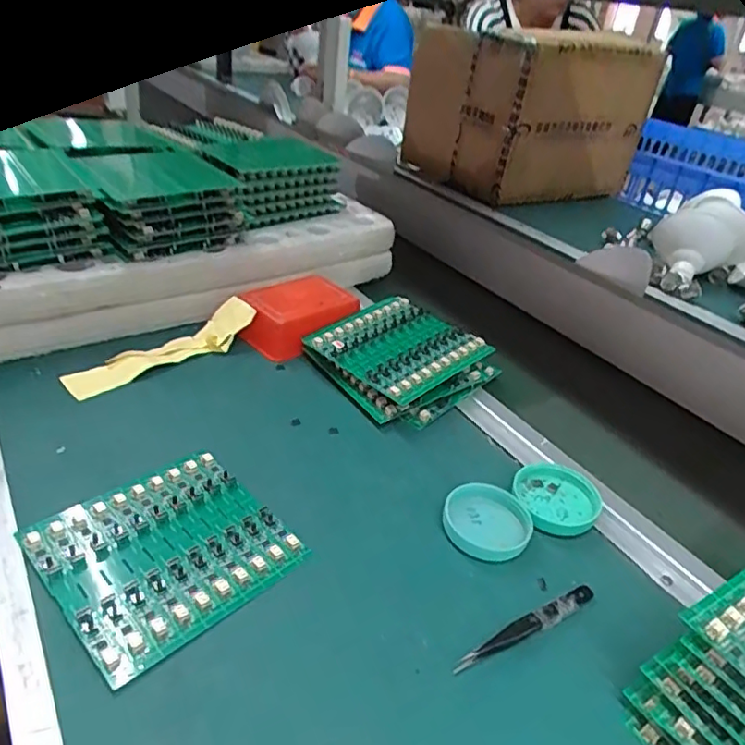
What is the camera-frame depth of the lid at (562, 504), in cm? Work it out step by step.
Edge pixels: (513, 494), (600, 495)
True size across the line of sight ≈ 7.0 cm
Size in the image = √((600 − 513)² + (495 − 494)²) = 87 px
Focal length ≈ 580 px
Depth = focal length × true size ÷ size in the image = 580 × 7.0 ÷ 87 = 46.7 cm
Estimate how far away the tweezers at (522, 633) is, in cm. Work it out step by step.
Edge pixels: (453, 669), (594, 594)
True size across the line of sight ≈ 10.0 cm
Size in the image = √((594 − 453)² + (669 − 594)²) = 160 px
Depth = focal length × true size ÷ size in the image = 580 × 10.0 ÷ 160 = 36.2 cm
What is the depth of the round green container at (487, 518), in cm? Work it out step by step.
Edge pixels: (442, 523), (532, 523)
True size across the line of sight ≈ 6.7 cm
Size in the image = 532 − 442 = 90 px
Depth = focal length × true size ÷ size in the image = 580 × 6.7 ÷ 90 = 43.2 cm
